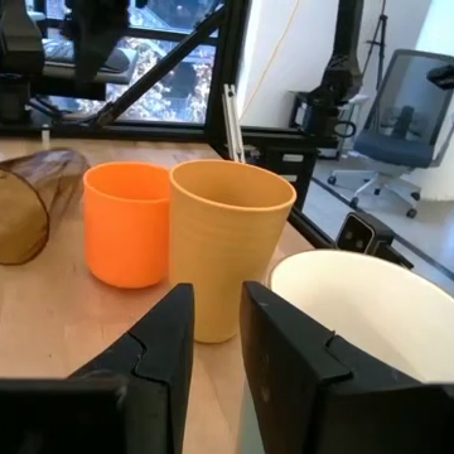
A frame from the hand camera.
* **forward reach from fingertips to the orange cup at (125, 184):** 0.271 m
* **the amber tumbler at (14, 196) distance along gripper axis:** 0.248 m
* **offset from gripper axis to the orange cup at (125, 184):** 0.063 m left, 0.033 m down
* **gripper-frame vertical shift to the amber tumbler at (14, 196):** 0.038 m down
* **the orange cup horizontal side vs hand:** Left
